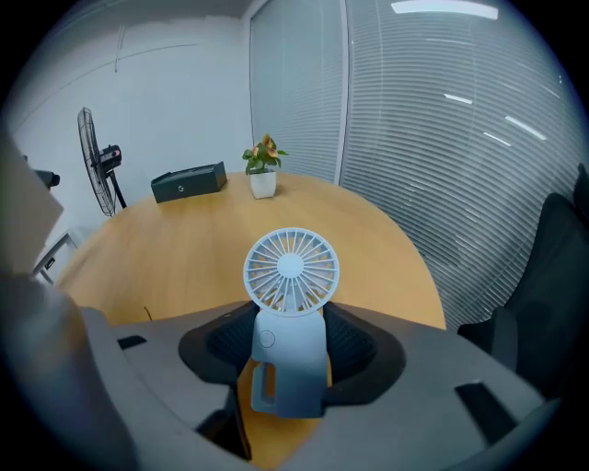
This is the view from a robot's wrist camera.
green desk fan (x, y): no green desk fan in view
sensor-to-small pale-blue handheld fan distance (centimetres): 9.4
